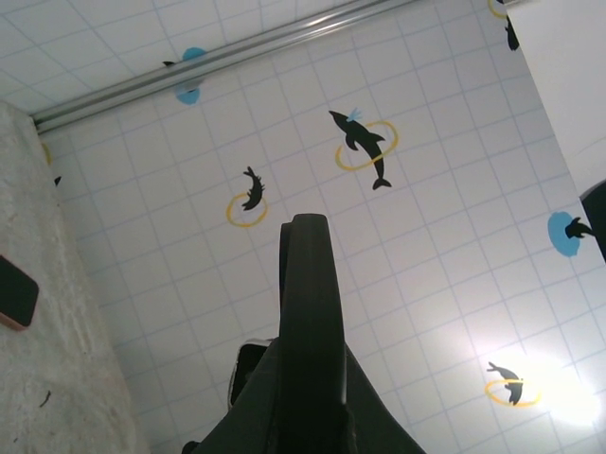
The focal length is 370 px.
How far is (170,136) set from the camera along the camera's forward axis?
2.361 feet

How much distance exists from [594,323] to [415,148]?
0.510 meters

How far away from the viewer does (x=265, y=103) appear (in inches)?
28.79

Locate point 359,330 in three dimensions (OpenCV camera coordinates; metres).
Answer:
(0.112, 0.198, 0.722)

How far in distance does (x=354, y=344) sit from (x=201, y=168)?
453 millimetres

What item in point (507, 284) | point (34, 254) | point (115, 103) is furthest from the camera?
point (507, 284)

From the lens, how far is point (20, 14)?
0.473 m

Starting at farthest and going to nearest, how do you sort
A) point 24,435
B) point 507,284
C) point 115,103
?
point 507,284 > point 115,103 > point 24,435

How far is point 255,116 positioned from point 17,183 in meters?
0.407

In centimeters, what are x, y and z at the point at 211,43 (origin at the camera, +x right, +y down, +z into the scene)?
(-16.7, -34.3, 68.0)

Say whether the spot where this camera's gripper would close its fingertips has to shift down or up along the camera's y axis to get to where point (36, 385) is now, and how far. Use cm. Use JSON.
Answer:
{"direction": "down", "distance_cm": 15.4}

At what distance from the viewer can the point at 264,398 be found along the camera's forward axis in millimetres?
64

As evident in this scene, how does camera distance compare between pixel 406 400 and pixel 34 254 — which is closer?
pixel 34 254

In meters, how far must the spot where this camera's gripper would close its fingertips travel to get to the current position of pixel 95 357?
0.593

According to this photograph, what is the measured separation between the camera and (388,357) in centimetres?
72.3

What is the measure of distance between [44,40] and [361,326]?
69.8 centimetres

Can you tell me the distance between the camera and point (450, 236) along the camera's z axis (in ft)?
2.424

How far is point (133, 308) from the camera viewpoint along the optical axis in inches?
27.65

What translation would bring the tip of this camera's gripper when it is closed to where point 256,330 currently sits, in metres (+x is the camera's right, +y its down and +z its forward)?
(-0.089, 0.162, 0.617)

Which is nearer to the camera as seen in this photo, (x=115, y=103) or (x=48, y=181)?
(x=48, y=181)

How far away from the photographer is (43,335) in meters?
0.477

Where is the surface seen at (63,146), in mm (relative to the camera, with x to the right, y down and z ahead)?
(-459, -160, 709)

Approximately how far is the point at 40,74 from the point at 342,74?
0.527 m

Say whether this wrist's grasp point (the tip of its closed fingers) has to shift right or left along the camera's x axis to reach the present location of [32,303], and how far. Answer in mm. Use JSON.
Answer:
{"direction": "left", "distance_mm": 342}

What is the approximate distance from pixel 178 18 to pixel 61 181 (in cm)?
38.0

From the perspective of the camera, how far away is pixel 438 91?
74.9cm

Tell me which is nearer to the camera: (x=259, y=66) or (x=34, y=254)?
(x=34, y=254)
